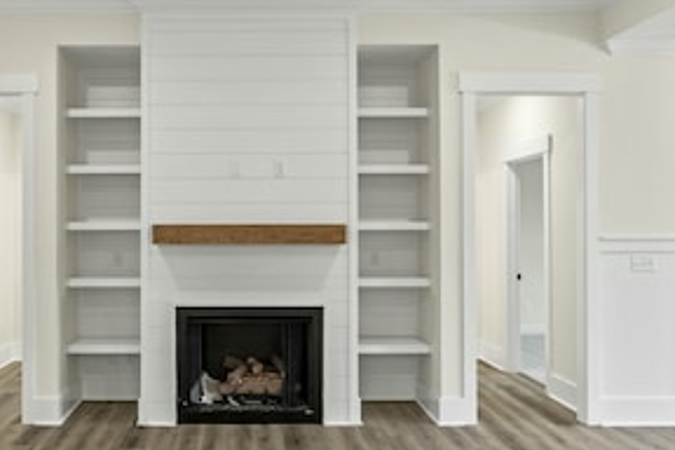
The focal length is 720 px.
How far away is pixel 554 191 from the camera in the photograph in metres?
5.58

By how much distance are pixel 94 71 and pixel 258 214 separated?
5.56 ft

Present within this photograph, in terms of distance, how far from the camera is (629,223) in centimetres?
488

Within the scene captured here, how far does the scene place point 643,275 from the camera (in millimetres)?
4880

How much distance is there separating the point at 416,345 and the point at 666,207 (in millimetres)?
1804

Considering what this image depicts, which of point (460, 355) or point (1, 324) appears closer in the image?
point (460, 355)

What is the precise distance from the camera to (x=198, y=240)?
176 inches

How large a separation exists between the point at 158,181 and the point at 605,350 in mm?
3050

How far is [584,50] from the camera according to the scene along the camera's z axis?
4921 mm

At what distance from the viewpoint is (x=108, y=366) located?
5.08 m

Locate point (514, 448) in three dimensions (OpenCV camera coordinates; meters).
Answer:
(0.98, 1.28, 4.30)

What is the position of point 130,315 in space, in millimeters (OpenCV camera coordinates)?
(-1506, 652, 5043)

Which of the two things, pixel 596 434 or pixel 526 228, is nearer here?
pixel 596 434

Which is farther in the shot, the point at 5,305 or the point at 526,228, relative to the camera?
the point at 526,228

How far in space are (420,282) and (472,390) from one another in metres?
0.76

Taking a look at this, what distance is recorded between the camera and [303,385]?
4.80 metres

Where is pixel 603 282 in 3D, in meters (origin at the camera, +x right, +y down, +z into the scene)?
(1.65, 0.36, 4.84)

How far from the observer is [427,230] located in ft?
16.3

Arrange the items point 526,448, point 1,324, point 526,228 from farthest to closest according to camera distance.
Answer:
point 526,228, point 1,324, point 526,448

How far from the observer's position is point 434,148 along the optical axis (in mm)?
4967

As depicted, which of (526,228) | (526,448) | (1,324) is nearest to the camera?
(526,448)

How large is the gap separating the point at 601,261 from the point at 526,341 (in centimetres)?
523

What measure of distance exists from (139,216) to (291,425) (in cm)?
178
